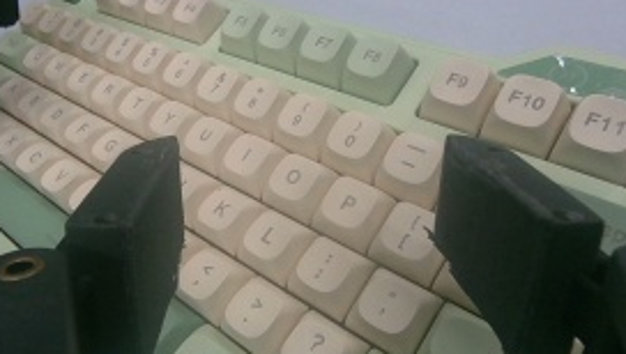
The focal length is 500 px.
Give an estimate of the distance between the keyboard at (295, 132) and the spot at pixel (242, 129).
0.023 m
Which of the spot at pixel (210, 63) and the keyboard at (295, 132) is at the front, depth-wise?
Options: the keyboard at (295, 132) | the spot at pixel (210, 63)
the keyboard at (295, 132)
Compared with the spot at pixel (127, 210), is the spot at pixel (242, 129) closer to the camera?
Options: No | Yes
No
